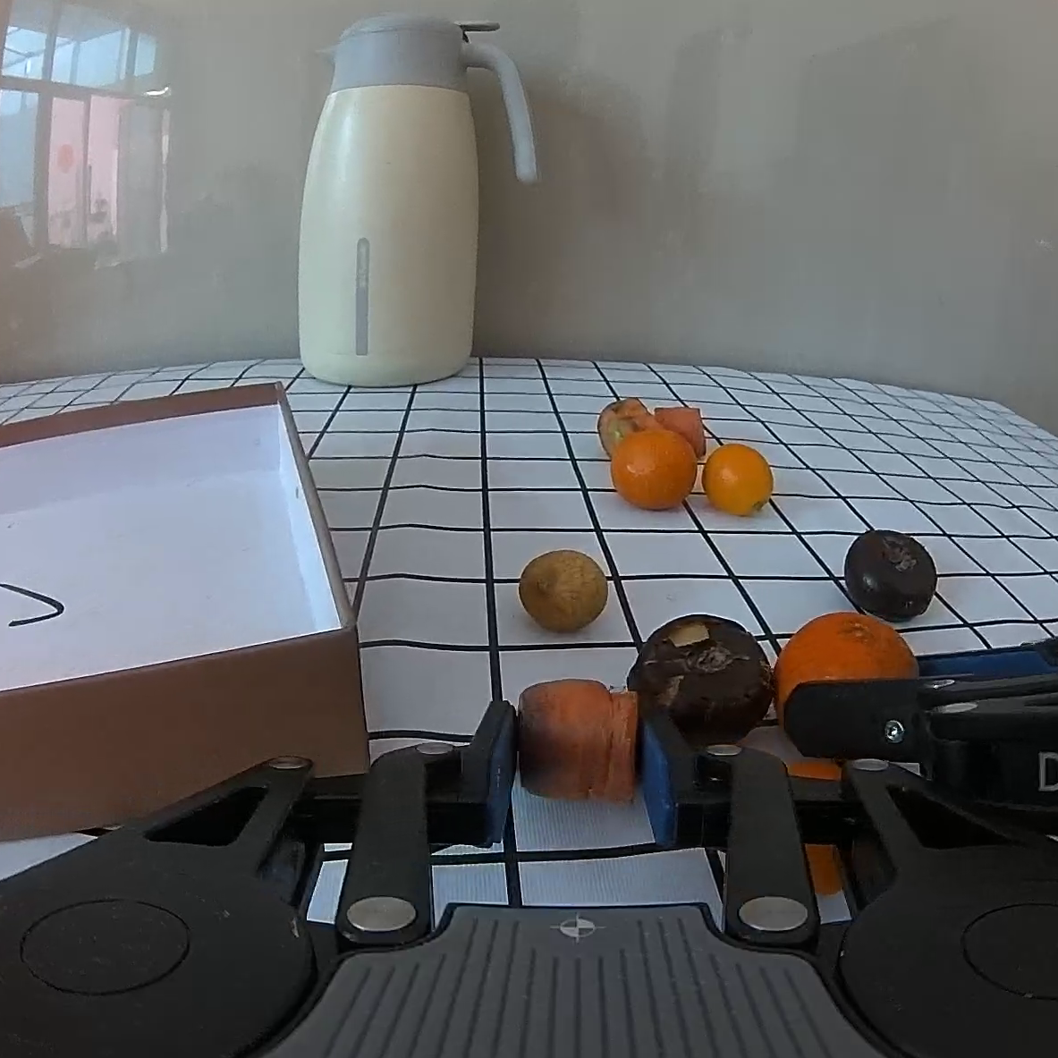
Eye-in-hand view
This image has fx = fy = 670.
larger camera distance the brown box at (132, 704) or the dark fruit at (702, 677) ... The dark fruit.
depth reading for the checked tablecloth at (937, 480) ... 0.39 m.
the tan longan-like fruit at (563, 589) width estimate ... 0.03 m.
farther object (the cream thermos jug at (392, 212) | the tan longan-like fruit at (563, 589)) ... The cream thermos jug.
